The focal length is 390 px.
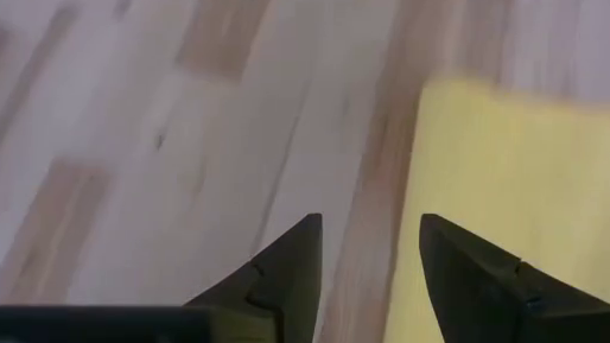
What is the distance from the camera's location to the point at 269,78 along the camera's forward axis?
0.822ft

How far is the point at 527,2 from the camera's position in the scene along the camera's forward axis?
0.866ft

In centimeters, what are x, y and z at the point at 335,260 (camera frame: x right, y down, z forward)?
(1.7, 5.0, 21.8)

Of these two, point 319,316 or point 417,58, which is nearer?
point 319,316

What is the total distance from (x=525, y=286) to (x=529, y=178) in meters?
0.195

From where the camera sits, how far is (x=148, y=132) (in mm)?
242

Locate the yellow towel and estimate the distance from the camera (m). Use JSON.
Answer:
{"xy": [523, 218], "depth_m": 0.221}

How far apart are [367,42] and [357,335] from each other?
0.183 m

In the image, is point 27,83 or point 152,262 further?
point 27,83

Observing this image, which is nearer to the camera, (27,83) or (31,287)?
(31,287)

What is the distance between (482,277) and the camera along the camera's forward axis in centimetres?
6.8

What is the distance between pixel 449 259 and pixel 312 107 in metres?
0.175

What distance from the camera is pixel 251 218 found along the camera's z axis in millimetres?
226

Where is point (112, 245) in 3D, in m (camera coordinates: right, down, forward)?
(-0.107, 0.041, 0.223)

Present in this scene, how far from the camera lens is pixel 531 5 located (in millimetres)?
263

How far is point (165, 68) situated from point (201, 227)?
10.7cm

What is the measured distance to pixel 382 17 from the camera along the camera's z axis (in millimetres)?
262

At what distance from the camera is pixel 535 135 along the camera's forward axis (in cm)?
23.5
